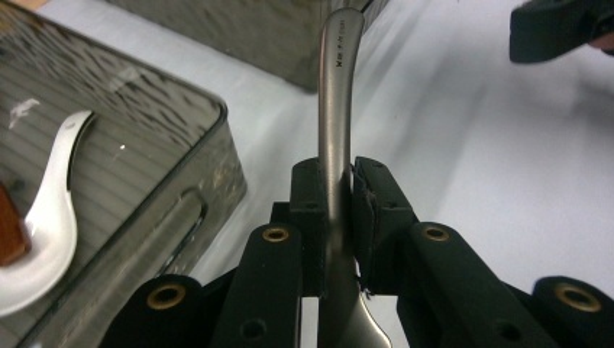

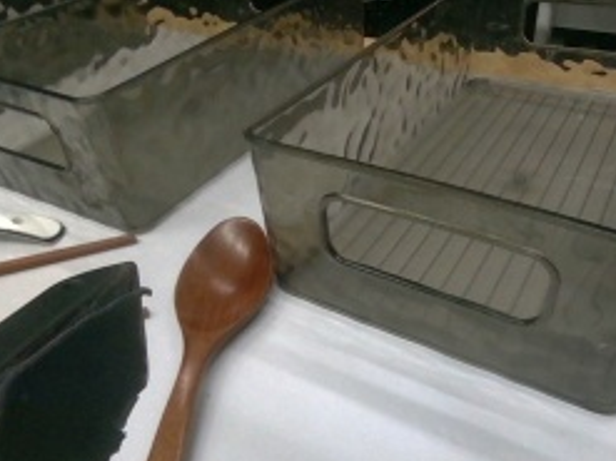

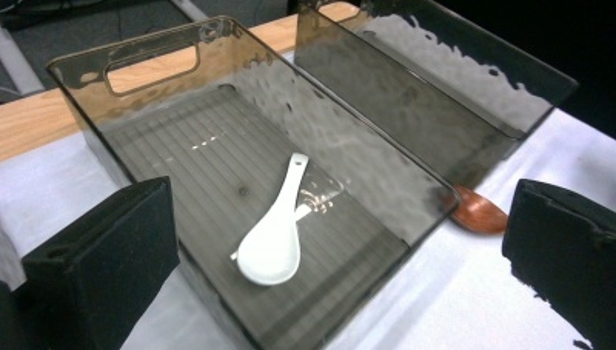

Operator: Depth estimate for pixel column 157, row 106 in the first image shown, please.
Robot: Somewhere near 18.4 centimeters.
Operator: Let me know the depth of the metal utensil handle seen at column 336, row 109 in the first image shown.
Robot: Around 10.4 centimeters.
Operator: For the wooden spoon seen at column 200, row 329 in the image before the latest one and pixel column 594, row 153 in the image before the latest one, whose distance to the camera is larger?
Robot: Farther: pixel column 594, row 153 in the image before the latest one
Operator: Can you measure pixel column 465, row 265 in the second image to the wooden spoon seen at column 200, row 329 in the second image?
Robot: Estimated: 11.9 centimeters.
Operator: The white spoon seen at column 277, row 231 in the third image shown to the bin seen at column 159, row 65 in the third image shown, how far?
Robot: About 25.3 centimeters.
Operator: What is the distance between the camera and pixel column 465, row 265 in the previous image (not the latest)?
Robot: That's 24.2 centimeters.
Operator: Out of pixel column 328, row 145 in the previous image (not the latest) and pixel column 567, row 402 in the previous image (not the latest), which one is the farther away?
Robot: Pixel column 328, row 145 in the previous image (not the latest) is deeper.
